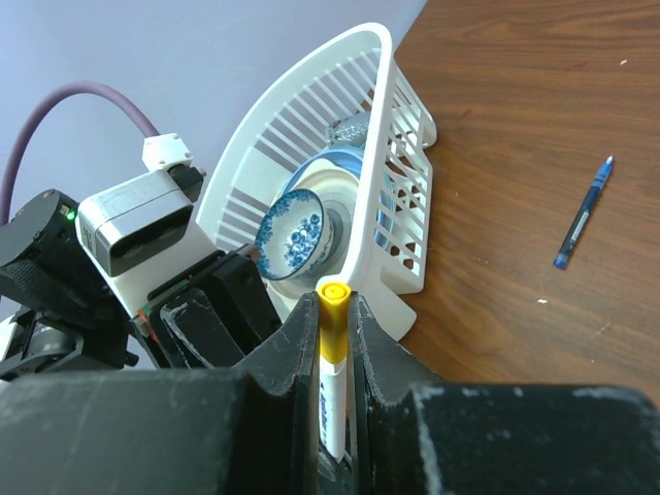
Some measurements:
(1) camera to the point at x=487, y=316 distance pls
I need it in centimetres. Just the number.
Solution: 41.2
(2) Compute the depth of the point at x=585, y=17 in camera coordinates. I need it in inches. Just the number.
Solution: 18.8
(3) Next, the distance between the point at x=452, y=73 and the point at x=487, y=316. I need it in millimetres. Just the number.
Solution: 377
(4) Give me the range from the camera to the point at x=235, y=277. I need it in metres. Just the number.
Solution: 0.216
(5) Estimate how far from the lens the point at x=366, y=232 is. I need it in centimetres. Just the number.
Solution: 35.1
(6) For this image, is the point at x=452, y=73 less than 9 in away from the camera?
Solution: No.
